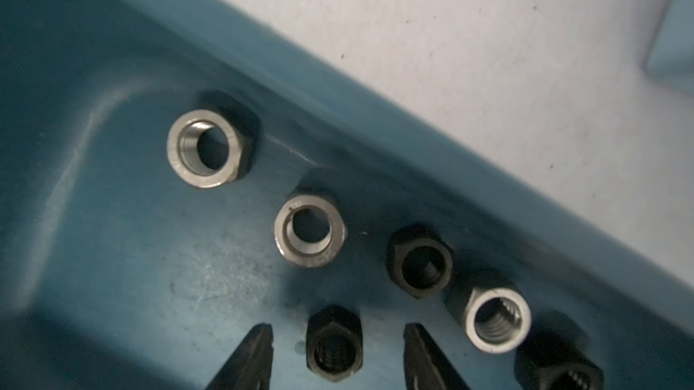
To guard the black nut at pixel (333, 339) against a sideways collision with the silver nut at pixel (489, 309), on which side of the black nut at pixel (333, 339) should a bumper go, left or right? right
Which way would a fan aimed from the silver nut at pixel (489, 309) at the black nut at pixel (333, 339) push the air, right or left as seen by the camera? left
